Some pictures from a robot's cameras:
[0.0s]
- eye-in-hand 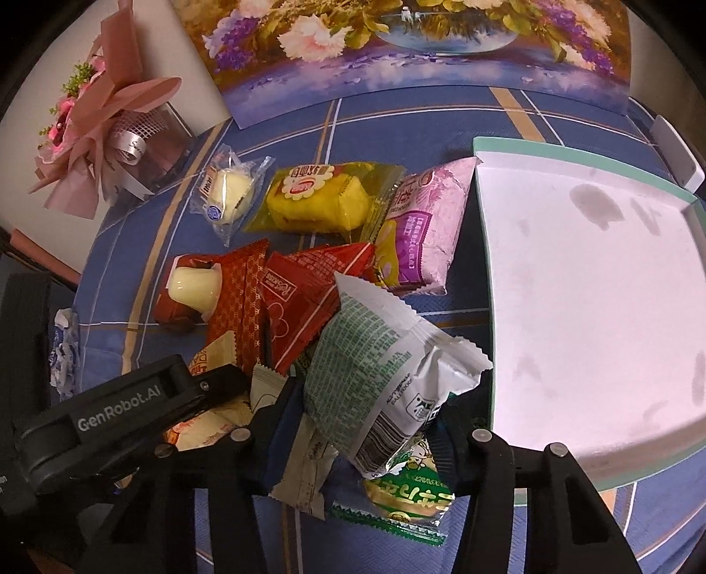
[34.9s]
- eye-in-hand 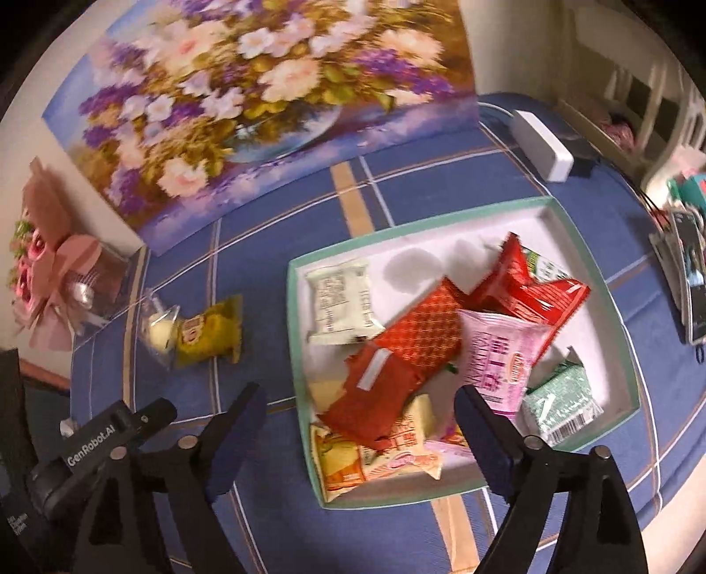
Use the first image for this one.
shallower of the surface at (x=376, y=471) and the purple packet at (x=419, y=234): The surface at (x=376, y=471).
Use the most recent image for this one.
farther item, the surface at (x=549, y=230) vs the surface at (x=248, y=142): The surface at (x=248, y=142).
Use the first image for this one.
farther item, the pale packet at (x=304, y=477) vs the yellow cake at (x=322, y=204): The yellow cake.
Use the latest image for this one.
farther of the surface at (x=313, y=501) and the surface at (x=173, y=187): The surface at (x=173, y=187).
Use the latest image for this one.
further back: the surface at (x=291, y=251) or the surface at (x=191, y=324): The surface at (x=291, y=251).
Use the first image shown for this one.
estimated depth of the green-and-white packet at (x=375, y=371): 90 mm.
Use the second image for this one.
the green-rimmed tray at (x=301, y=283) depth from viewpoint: 272 mm.
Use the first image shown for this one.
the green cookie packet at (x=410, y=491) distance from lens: 110 mm.
